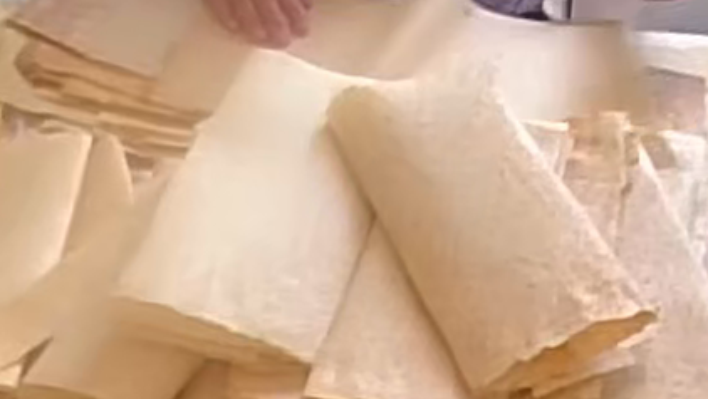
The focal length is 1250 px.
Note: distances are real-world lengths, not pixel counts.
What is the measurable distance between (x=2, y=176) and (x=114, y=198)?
0.107 metres

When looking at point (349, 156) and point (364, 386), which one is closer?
point (364, 386)

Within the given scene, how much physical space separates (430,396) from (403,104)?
232mm

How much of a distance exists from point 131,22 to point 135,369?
23.68 inches

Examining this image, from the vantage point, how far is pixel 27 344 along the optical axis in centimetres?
74.7

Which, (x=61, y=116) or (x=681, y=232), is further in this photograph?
(x=61, y=116)

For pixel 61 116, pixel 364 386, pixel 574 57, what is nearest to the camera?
pixel 364 386

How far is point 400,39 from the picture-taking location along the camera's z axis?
3.875ft

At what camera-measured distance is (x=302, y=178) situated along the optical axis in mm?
802

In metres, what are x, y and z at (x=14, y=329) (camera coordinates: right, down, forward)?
(-0.207, 0.079, 0.756)

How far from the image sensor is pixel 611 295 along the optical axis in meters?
0.670

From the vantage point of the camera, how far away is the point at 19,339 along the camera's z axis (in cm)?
75.1

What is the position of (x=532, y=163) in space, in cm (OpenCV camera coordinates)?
(10.7, -2.2, 74.9)

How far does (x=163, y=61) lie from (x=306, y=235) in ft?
1.423

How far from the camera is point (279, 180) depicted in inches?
31.43

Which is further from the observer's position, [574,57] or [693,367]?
[574,57]

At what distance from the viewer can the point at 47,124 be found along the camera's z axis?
40.76 inches

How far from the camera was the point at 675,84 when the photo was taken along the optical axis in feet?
3.944

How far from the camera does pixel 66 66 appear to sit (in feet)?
3.613

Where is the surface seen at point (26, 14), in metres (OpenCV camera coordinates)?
(-0.314, -0.177, 1.184)

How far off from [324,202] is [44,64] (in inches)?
16.22

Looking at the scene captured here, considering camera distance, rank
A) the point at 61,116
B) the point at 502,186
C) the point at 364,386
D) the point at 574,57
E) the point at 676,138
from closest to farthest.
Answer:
1. the point at 364,386
2. the point at 502,186
3. the point at 676,138
4. the point at 61,116
5. the point at 574,57

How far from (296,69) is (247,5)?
328mm
